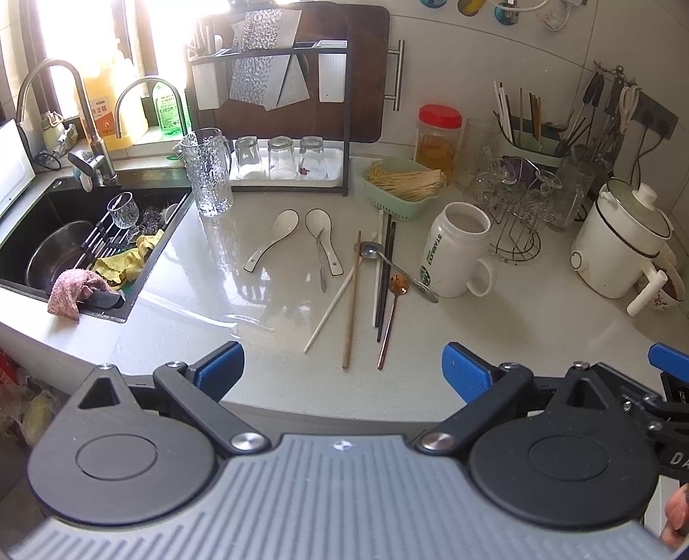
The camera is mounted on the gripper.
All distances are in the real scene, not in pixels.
Operator: I'm wondering how far the spot at (137, 35) is from the spot at (377, 232). Reply in plain English.
Robot: approx 88.8 centimetres
Operator: I'm wondering how far the spot at (358, 324) is from the spot at (555, 139). Reply in plain English.
Robot: approx 62.2 centimetres
Operator: I'm wondering how far the spot at (250, 363) is from the spot at (580, 384). Reply in plain English.
Robot: approx 38.5 centimetres
Operator: Say the depth of the spot at (250, 363). Reply in plain English.
Robot: That's 39.8 centimetres.
Operator: Camera-to-spot at (377, 232) range? Reply in plain English.
Robot: The depth is 56.9 centimetres.
Operator: Which of these two is further from the camera: the spot at (137, 35), the spot at (358, 324)? Reply in plain English.
Robot: Farther: the spot at (137, 35)
Operator: Which of the spot at (580, 384) or the spot at (555, 139) is the shorter distance from the camera? Reply in plain English.
Robot: The spot at (580, 384) is nearer the lens.
